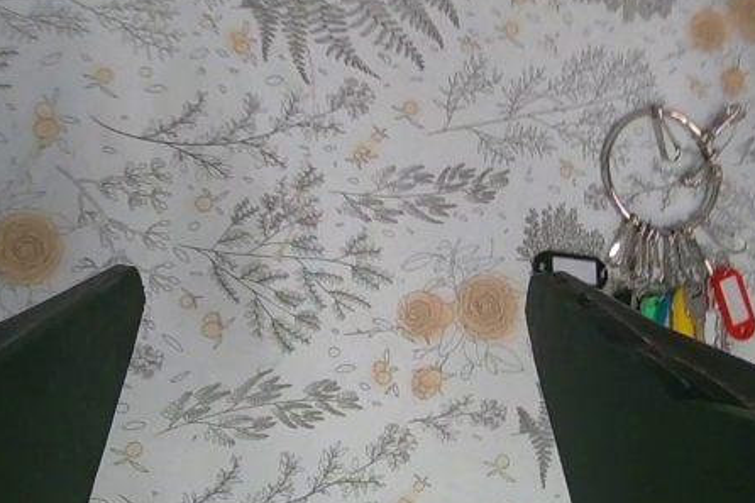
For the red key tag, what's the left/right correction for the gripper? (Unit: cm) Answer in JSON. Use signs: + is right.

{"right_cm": 25.3}

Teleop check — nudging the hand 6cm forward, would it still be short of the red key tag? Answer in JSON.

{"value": true}

